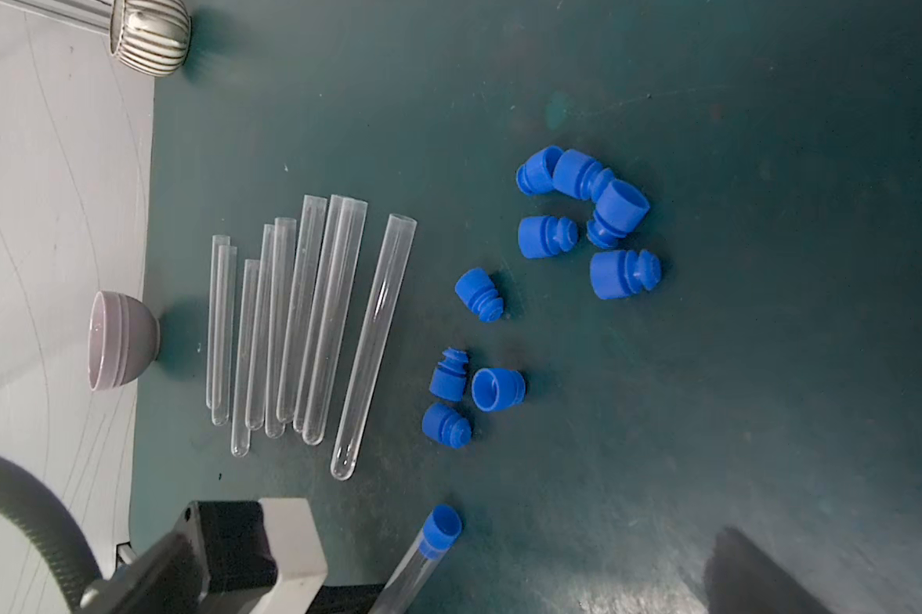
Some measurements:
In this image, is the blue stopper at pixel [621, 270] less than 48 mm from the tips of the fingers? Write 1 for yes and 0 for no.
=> 0
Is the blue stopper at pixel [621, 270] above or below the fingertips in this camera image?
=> above
